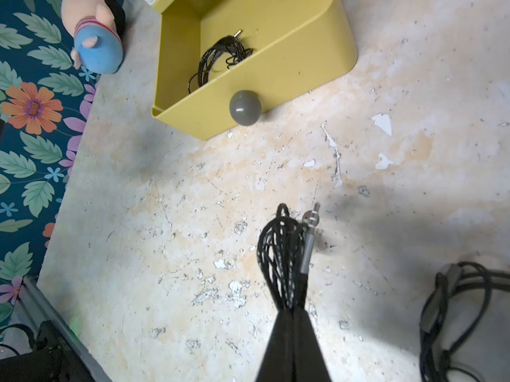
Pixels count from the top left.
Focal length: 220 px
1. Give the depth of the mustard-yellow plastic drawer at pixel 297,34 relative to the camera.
Approx. 15.3 cm
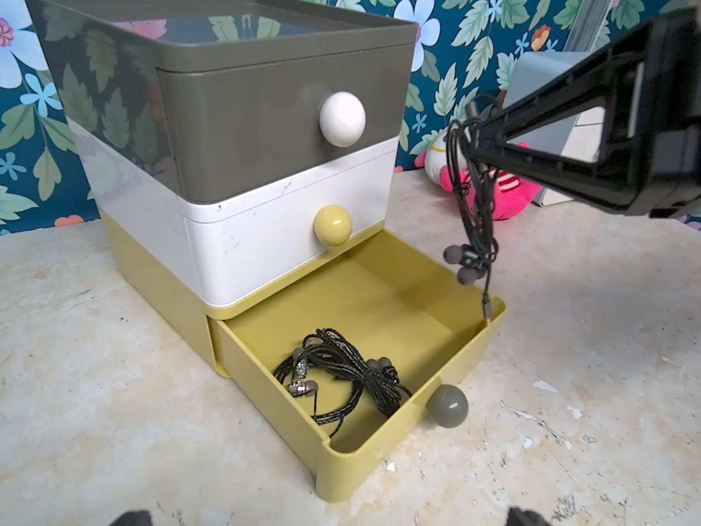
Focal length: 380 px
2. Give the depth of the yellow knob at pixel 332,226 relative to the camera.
Approx. 27.2 cm
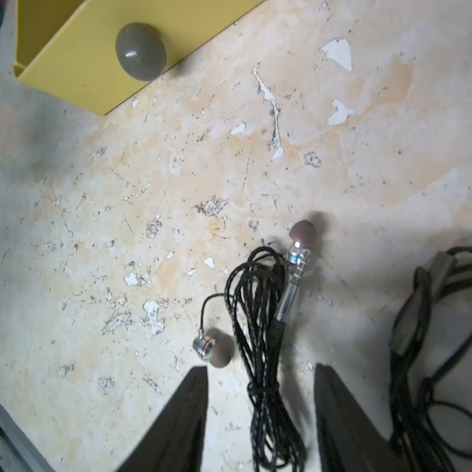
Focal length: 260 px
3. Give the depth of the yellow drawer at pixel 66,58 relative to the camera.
Approx. 17.3 cm
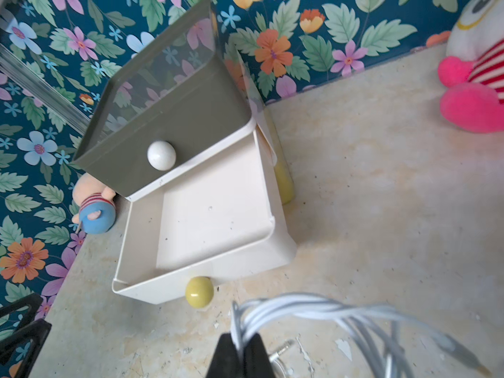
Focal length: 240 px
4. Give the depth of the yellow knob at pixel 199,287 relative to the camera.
Approx. 23.2 cm
